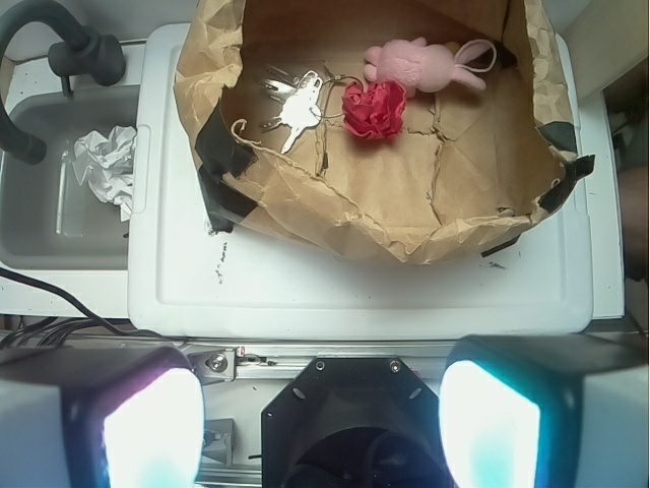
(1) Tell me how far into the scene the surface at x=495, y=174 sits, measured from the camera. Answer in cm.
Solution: around 29.3 cm
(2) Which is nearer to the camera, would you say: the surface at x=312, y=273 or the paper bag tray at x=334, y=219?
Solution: the paper bag tray at x=334, y=219
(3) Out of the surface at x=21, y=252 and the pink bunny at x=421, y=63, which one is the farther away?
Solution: the surface at x=21, y=252
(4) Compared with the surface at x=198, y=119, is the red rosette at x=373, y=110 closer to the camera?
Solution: no
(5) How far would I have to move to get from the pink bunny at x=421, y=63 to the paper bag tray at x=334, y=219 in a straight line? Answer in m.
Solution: around 0.186 m
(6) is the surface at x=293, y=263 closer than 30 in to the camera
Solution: yes
